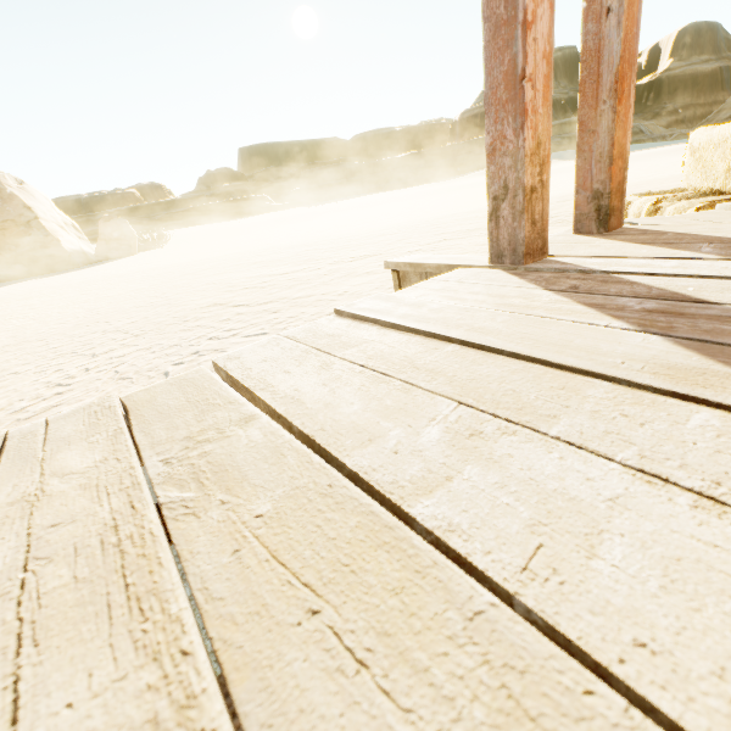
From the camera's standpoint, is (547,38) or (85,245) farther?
(85,245)

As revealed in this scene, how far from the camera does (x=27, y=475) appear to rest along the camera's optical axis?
2.40 ft

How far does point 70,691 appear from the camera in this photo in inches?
14.5

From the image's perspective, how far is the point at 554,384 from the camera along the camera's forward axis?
0.72 metres

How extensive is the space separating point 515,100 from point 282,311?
7.85 feet

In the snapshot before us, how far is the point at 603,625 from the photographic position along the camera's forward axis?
0.35m

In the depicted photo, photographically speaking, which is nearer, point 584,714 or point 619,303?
point 584,714

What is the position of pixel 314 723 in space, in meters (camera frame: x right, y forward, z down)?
(-0.04, 0.32, 0.29)

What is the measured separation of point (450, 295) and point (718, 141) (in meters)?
2.65

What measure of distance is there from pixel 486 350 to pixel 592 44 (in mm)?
1767

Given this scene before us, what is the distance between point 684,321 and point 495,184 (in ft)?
3.11

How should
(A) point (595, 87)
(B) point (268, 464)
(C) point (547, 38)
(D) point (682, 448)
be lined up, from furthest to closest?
(A) point (595, 87)
(C) point (547, 38)
(B) point (268, 464)
(D) point (682, 448)

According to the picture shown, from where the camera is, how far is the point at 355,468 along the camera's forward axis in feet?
1.96

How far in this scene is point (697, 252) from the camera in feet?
4.49

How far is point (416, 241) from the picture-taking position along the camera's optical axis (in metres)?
6.03

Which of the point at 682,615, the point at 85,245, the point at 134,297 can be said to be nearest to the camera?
the point at 682,615

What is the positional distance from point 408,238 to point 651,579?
21.9 ft

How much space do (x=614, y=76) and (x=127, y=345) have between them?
11.6 ft

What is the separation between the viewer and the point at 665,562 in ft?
1.28

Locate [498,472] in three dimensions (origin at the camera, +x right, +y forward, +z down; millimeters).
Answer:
(183, 540, 146)

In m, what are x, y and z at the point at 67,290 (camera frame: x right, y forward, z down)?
(-6.04, 7.83, -1.53)

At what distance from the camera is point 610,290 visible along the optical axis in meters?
1.15

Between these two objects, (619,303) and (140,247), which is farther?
(140,247)
